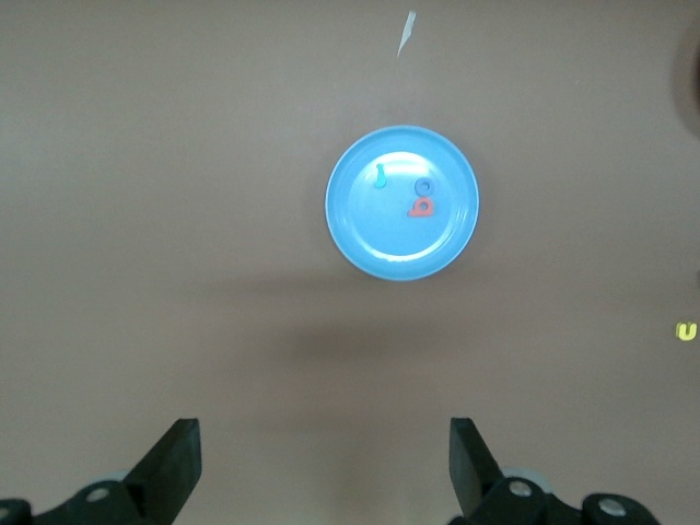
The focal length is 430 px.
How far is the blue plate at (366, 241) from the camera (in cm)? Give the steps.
True size ≈ 19.9 cm
Opposite edges: (402, 126), (402, 280)
Apparent size = 280 - 126 = 154 px
Depth = focal length × true size / apparent size = 430 × 19.9 / 154 = 55.6 cm
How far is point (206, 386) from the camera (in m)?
0.617
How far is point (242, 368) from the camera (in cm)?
61.1
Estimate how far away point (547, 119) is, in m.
0.547
